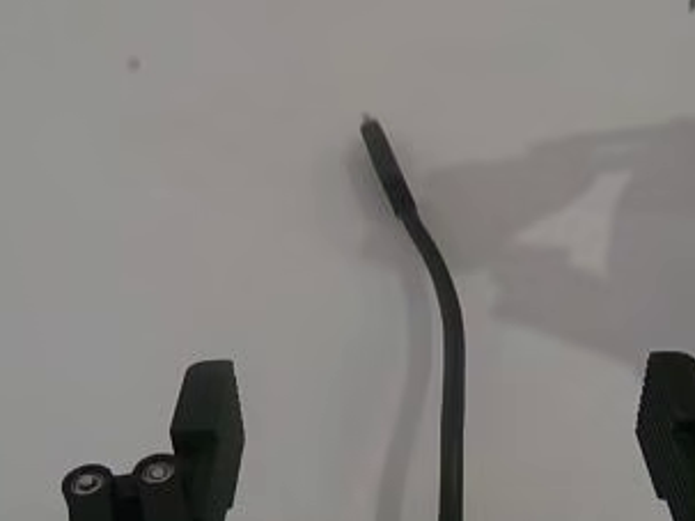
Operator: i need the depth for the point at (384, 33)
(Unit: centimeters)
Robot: approximately 32.9cm
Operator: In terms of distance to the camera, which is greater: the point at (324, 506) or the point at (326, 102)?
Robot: the point at (326, 102)
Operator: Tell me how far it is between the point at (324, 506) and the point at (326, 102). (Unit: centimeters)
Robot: approximately 14.9cm
